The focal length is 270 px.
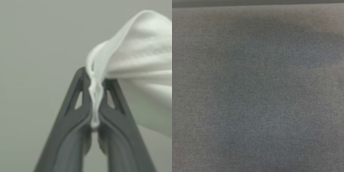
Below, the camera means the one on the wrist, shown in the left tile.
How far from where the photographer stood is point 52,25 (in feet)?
1.296

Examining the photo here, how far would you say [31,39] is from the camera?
0.408 m

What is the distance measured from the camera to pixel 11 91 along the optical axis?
45.4 centimetres

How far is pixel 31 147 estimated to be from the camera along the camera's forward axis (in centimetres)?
49.8

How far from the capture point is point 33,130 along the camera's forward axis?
1.586ft

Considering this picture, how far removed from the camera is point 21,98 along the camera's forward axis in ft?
1.500

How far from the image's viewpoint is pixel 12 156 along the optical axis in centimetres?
51.4

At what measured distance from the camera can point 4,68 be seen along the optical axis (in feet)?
1.432
